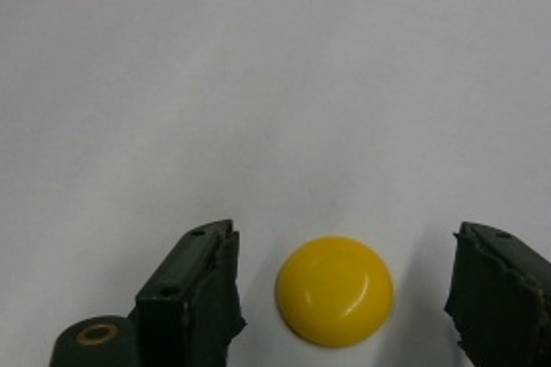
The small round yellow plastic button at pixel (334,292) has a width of 1.2 in.
